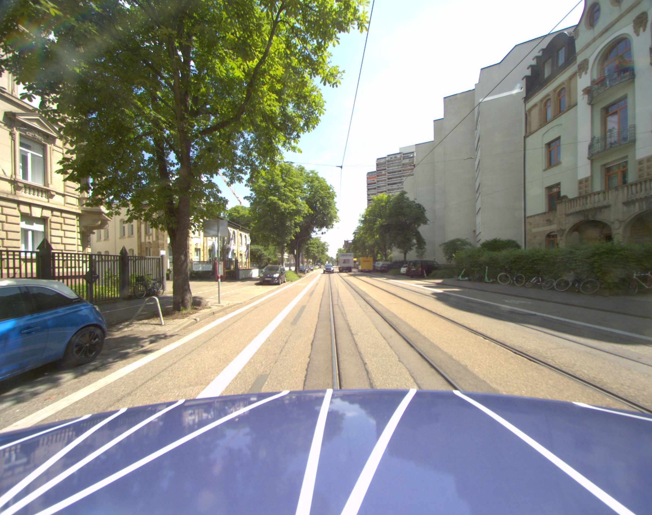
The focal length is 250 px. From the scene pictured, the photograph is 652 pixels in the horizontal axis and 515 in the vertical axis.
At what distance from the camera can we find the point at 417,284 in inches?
782

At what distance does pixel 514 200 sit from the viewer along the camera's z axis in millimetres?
26422

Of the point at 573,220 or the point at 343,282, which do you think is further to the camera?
the point at 343,282

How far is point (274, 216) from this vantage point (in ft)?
78.6

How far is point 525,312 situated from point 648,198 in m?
10.3

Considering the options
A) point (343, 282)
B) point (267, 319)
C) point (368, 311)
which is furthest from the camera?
point (343, 282)

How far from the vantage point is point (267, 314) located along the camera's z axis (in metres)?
8.52

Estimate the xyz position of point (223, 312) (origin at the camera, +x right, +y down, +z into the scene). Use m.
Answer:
(-3.74, 2.02, 8.99)

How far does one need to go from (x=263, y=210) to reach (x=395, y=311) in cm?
1985

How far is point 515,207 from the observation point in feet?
86.6

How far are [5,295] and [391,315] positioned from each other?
25.8 ft

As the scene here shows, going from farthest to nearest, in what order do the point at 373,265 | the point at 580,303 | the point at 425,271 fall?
the point at 373,265 → the point at 425,271 → the point at 580,303

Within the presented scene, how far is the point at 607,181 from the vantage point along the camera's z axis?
15078mm

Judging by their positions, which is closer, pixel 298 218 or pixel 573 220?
pixel 573 220

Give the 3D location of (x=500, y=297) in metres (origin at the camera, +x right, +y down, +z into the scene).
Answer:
(8.58, 1.96, 11.89)

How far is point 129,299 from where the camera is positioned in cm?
1099

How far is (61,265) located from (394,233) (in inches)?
1414

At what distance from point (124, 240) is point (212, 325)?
29.2 meters

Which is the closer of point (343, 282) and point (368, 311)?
point (368, 311)

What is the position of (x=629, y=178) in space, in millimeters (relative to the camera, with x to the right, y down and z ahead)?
(16839, -4366, 13559)

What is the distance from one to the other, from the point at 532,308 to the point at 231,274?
23271 millimetres

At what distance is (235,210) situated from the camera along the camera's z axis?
54393mm

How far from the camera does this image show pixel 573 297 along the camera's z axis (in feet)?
33.9
